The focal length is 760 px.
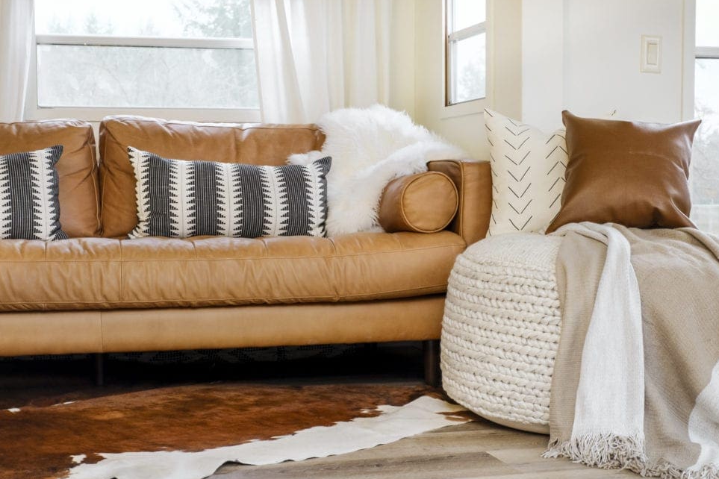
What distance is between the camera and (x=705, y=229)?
3389 mm

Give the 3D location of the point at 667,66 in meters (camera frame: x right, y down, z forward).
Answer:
(1.30, -0.73, 3.18)

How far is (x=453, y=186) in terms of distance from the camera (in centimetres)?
258

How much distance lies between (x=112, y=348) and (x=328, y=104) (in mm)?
1791

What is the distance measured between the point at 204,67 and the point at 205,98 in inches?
6.0

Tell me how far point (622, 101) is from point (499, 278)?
1.47m

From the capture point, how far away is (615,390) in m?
1.78

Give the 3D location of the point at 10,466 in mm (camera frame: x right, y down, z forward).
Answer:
(-801, 521, 1735)

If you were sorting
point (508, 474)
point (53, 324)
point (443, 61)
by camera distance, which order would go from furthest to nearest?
point (443, 61) → point (53, 324) → point (508, 474)

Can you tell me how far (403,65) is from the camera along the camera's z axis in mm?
3895

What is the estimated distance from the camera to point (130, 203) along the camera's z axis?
9.68 feet

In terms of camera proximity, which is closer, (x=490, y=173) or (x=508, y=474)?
(x=508, y=474)

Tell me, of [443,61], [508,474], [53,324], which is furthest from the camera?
[443,61]

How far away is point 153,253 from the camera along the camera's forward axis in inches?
91.7

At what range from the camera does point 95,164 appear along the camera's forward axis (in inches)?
121

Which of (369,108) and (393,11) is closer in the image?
(369,108)

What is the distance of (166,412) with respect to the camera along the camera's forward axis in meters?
2.21

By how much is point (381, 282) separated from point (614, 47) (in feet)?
5.00

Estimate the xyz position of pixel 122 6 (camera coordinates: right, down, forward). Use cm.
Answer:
(-115, -113, 368)

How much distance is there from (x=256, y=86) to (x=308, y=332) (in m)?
1.82

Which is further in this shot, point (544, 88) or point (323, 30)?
point (323, 30)

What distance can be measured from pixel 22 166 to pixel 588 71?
7.28ft

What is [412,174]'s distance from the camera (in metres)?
2.68
